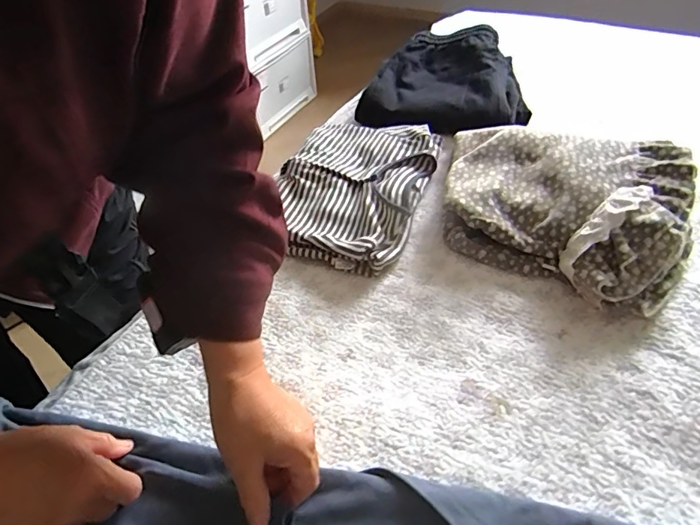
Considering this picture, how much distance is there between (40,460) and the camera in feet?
1.075

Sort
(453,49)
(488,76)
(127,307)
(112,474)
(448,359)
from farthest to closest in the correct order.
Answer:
(453,49)
(488,76)
(127,307)
(448,359)
(112,474)

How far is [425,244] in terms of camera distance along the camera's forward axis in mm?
579

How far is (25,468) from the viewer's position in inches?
12.60

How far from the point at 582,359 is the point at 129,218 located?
0.531 m

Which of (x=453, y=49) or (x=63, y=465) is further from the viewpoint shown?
(x=453, y=49)

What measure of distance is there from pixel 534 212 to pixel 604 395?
0.716 ft

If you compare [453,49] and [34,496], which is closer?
[34,496]

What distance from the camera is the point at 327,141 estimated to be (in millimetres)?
712

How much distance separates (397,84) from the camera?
0.809m

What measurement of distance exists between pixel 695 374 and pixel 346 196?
17.14 inches

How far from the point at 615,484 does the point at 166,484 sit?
1.258 ft

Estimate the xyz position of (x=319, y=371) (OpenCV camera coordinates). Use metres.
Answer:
(-0.032, 0.113, 0.460)

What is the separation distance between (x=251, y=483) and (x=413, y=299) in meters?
0.261

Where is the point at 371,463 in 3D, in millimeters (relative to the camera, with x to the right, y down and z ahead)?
(19, 179, 398)

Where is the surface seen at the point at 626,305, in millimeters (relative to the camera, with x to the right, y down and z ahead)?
(298, 47, 481)

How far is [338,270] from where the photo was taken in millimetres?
551

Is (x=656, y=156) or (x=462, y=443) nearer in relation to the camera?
(x=462, y=443)

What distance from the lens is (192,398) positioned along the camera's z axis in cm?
45.3

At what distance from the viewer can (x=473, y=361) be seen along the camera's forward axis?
462 millimetres

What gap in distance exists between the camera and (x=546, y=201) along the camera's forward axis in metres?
0.545

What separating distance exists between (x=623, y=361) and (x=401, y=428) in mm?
240

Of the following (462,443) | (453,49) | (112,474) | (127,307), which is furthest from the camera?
(453,49)
